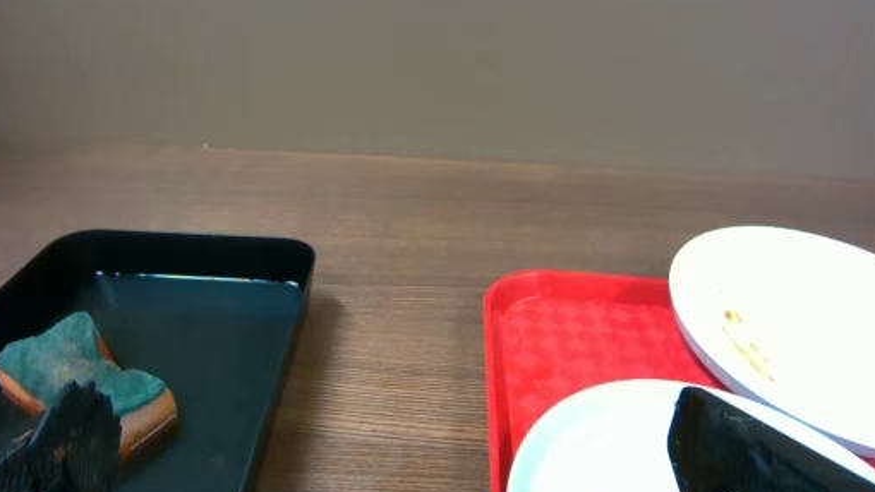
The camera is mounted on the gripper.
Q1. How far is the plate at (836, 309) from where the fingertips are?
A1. ~41.0 centimetres

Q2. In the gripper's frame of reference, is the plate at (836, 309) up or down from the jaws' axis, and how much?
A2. down: 14.4 centimetres

